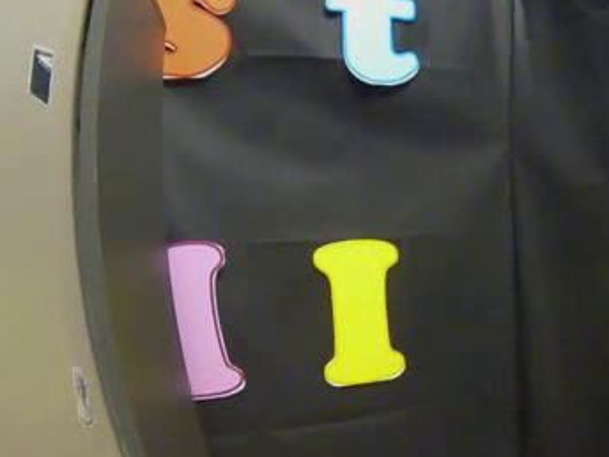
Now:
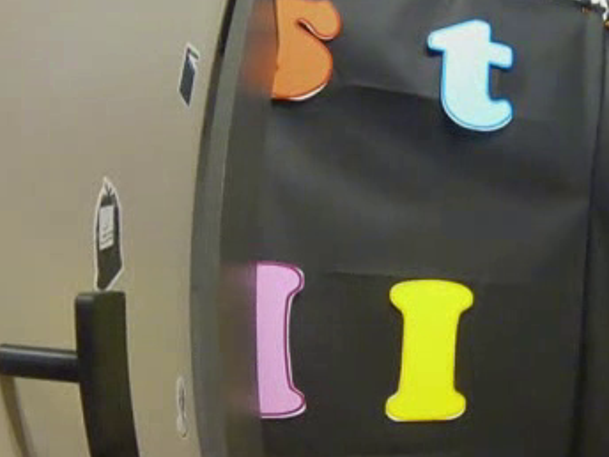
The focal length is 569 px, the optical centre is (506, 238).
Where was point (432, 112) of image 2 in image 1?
[337, 72]
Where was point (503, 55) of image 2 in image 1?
[405, 8]
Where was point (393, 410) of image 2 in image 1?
[333, 376]
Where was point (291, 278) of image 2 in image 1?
[211, 255]
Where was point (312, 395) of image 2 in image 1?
[249, 371]
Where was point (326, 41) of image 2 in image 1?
[222, 16]
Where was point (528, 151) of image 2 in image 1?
[440, 100]
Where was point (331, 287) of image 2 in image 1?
[254, 259]
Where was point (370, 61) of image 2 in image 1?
[269, 29]
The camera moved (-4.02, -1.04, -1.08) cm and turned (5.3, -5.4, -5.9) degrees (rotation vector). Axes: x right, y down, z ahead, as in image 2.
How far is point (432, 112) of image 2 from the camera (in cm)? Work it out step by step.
Same point in image 1: (337, 72)
Lens distortion: too large to triangulate
Depth: about 95.1 cm
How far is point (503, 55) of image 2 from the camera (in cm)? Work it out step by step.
Same point in image 1: (405, 8)
Lens distortion: too large to triangulate
Depth: about 101.2 cm
